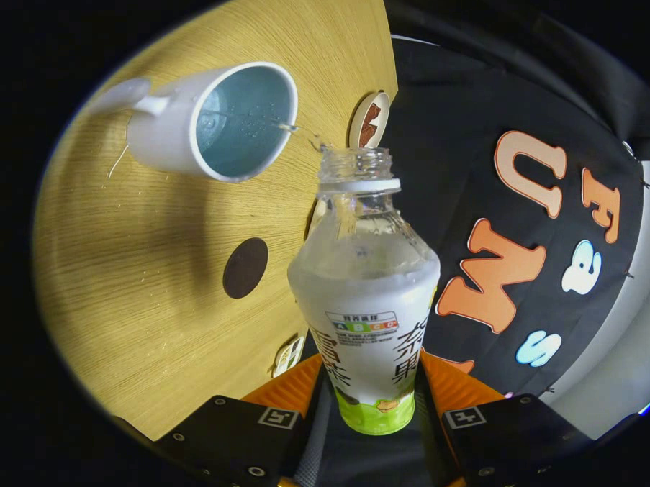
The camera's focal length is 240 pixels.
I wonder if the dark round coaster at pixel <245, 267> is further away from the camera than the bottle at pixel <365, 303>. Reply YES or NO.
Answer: YES.
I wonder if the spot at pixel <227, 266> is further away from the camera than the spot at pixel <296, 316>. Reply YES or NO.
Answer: NO.
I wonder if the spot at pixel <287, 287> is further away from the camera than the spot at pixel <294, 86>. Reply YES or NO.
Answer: YES.
